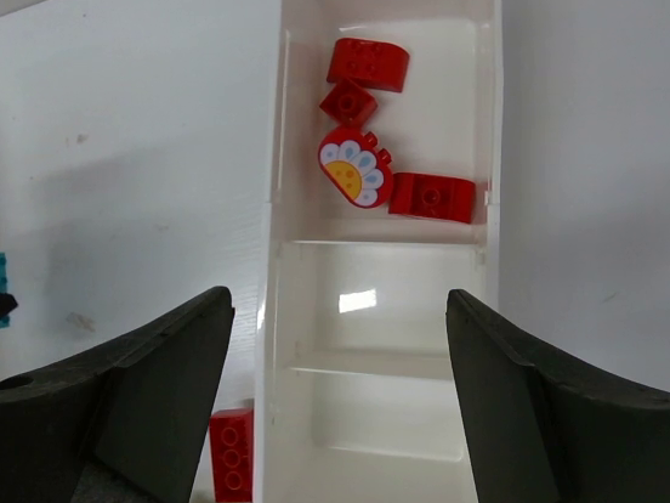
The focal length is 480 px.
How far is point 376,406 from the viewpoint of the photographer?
1.224ft

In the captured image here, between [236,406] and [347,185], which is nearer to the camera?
[347,185]

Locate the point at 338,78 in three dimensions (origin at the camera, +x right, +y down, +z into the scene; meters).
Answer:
(0.003, -0.138, 0.376)

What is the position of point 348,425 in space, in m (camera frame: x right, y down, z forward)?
(0.011, 0.137, 0.378)

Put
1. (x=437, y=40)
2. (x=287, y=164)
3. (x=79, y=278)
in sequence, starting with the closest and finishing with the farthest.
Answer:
(x=287, y=164) < (x=437, y=40) < (x=79, y=278)

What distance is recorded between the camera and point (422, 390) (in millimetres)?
365

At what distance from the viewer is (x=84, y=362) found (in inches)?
3.50

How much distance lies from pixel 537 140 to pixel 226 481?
34.6cm

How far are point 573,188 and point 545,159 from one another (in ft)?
0.098

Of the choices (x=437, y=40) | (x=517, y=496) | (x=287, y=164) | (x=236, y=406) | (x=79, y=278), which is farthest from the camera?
(x=79, y=278)

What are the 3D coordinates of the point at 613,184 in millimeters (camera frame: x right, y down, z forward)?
(206, -50, 340)

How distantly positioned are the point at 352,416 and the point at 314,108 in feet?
0.798

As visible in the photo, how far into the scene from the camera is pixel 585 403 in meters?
0.061

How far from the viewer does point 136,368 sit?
89mm

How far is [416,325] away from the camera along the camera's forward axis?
1.207 ft

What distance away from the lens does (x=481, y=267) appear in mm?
298

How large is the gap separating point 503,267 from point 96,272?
1.155ft

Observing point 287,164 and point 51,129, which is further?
point 51,129

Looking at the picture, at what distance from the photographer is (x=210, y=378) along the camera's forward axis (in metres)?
0.133

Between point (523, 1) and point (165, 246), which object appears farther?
point (165, 246)

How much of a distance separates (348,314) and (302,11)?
22.9 cm

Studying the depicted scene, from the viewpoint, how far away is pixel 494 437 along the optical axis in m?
0.097

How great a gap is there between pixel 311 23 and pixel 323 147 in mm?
102
